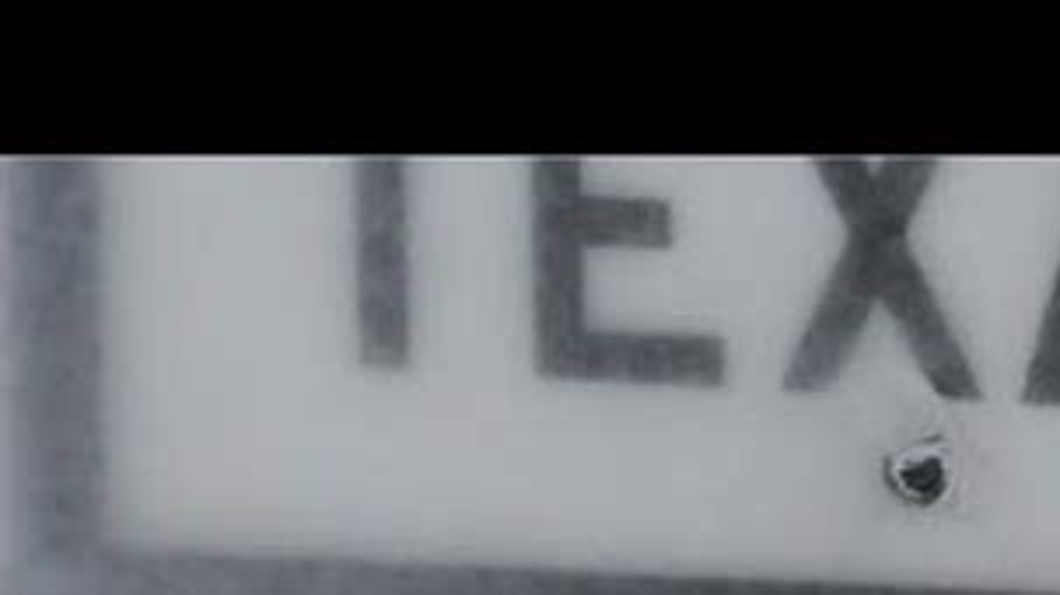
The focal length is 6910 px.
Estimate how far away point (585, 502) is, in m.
2.162
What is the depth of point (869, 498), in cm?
218.3
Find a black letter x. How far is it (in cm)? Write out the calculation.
Location: (879, 281)
Endpoints: (862, 162), (939, 393)
Size in the image = √((939 - 862)² + (393 - 162)²) = 243 px
Real size ≈ 7.7 cm
Depth = focal length × real size / size in the image = 6910 × 7.7 / 243 = 219.0 cm
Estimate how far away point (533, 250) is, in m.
2.173
